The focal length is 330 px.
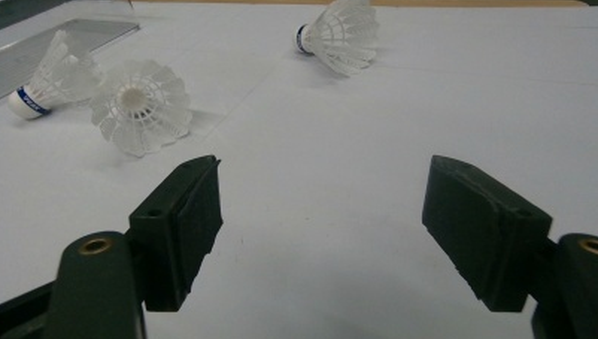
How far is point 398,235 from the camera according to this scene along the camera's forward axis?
0.160 m

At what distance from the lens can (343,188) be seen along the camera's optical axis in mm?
186

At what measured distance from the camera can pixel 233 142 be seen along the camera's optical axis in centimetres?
22.7

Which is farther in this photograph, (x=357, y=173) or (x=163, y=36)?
(x=163, y=36)

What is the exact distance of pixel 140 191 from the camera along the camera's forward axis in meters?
0.201

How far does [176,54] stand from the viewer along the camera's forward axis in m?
0.352

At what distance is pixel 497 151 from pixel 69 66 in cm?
32.4

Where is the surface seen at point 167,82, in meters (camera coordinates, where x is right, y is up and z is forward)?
(-0.091, 0.060, 0.222)

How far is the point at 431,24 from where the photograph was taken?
33.9 centimetres

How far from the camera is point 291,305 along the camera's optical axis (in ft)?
0.460

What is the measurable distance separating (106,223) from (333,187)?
0.132 meters

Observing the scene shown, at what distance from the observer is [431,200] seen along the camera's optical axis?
9.6cm

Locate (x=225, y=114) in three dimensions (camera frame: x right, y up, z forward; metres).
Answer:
(-0.057, 0.043, 0.254)

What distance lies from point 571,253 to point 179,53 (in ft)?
1.232

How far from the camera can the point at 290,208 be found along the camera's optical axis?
0.179m

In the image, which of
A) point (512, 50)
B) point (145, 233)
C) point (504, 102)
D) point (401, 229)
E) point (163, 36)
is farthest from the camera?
point (163, 36)

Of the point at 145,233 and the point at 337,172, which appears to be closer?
the point at 145,233

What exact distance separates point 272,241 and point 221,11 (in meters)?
0.391

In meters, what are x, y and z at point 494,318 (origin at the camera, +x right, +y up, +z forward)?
(0.078, -0.059, 0.129)

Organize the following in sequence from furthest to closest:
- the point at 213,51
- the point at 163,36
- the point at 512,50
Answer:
the point at 163,36 → the point at 213,51 → the point at 512,50

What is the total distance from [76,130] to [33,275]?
0.138 meters

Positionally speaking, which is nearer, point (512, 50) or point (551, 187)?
point (551, 187)

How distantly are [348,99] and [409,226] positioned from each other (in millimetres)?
122
